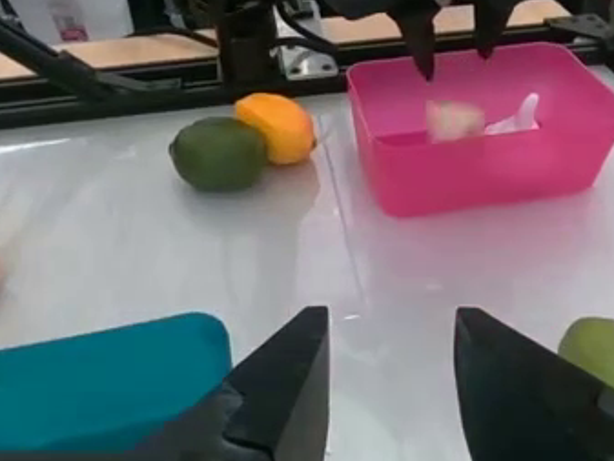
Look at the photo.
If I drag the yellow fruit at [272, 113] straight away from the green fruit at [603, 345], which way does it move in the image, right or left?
left
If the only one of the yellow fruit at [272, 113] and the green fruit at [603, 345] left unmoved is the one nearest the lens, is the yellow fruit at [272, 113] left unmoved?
no
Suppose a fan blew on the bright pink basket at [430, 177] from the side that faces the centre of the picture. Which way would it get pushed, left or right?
right
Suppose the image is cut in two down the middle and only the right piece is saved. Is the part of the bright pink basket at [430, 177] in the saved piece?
yes
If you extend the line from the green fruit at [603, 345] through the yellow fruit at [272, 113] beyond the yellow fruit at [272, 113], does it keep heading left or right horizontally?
left
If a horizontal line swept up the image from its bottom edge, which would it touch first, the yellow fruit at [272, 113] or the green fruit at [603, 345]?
the green fruit
